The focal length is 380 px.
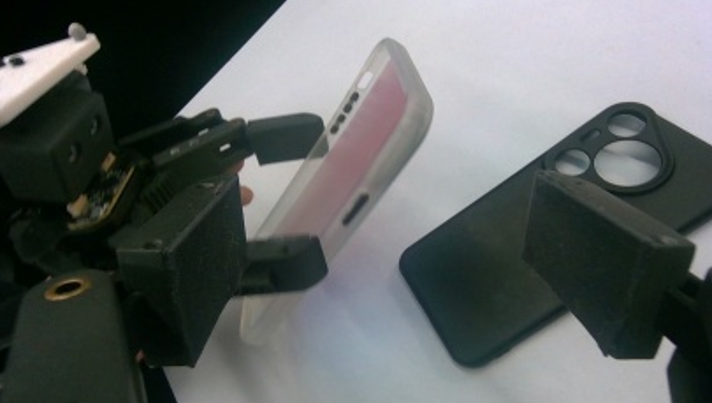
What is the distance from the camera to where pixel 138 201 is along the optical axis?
0.170 m

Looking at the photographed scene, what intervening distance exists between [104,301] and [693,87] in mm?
286

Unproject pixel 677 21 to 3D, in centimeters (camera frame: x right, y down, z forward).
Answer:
(20.1, -11.2, 23.6)

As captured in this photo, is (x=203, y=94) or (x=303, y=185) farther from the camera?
(x=203, y=94)

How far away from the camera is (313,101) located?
367 millimetres

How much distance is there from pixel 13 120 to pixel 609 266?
7.30 inches

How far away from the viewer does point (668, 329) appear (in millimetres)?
67

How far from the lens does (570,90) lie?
0.808ft

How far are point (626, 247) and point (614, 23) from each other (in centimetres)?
26.0

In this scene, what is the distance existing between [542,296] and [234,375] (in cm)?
19.9

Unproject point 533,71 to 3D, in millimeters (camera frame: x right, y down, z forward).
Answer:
(125, -92, 268)

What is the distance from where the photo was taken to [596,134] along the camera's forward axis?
214 millimetres

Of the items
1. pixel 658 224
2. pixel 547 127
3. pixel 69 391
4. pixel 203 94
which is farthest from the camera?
pixel 203 94

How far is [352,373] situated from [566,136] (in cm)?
18.5

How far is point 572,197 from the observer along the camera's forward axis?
8.3 cm

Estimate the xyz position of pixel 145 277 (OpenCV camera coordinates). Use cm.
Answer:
(-3.6, 1.3, 6.6)

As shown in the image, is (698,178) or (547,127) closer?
(698,178)

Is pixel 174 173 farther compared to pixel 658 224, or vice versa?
pixel 174 173

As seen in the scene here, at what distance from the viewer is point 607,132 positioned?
21.0 cm

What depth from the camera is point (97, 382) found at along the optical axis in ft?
0.157

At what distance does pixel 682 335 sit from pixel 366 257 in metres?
0.196

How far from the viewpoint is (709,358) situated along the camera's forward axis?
60 mm

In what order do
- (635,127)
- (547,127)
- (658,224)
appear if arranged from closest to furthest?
(658,224)
(635,127)
(547,127)
